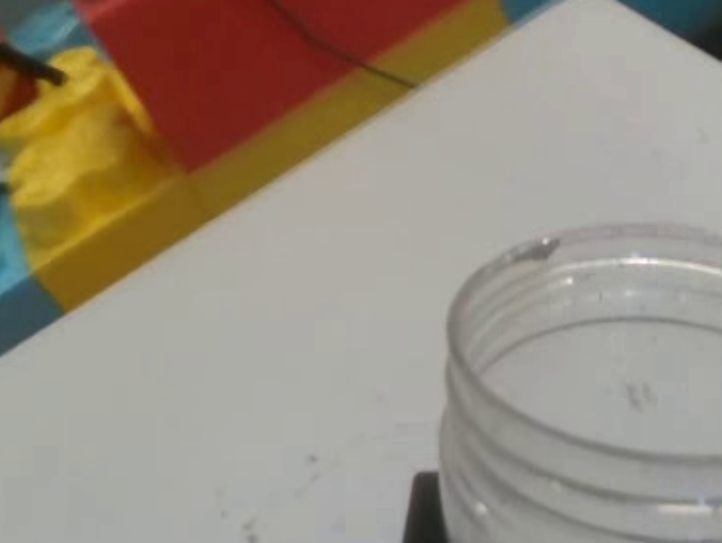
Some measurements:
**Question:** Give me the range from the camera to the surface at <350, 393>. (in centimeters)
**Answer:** 54.6 centimeters

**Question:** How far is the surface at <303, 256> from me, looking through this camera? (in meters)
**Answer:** 0.638 meters

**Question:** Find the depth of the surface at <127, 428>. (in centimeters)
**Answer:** 59.7 centimeters

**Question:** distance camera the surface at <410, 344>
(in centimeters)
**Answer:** 55.2 centimeters

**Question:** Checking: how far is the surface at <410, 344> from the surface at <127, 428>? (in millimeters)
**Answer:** 154 millimeters

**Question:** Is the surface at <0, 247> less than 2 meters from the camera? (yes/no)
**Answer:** Yes

